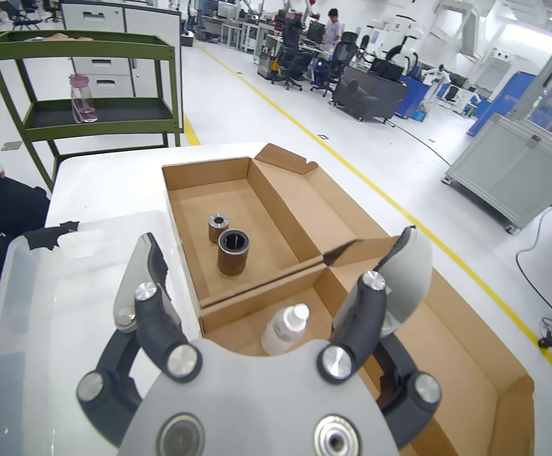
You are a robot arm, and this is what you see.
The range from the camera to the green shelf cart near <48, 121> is 85.4 centimetres.
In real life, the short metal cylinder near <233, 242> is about 8.0 centimetres long.
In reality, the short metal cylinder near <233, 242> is 4.6 centimetres wide.
